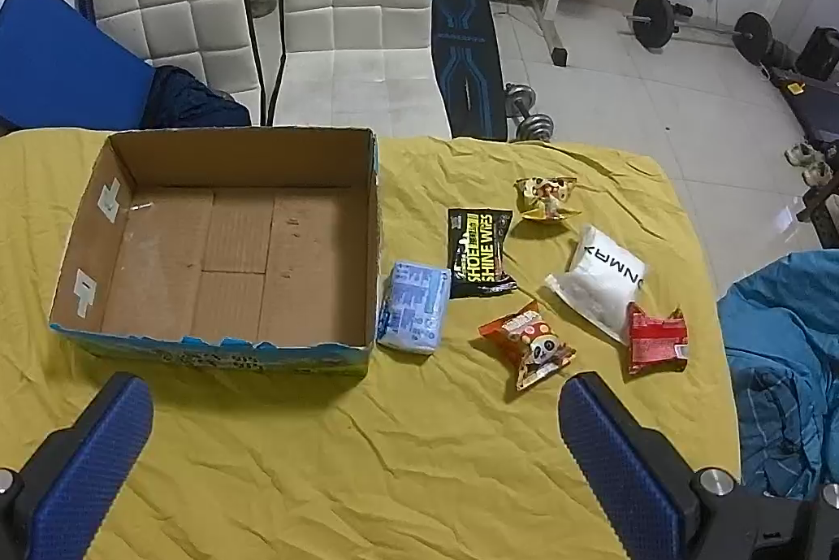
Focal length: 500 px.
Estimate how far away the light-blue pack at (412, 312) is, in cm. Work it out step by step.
Actual span ≈ 10.2 cm
Endpoints: (406, 352), (421, 264)
Apparent span = √((421 - 406)² + (352 - 264)²) = 89 px
Distance = focal length × actual span / apparent span = 500 × 10.2 / 89 = 57.3 cm
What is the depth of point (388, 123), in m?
1.183
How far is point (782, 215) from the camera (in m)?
1.566
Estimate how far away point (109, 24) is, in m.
1.061
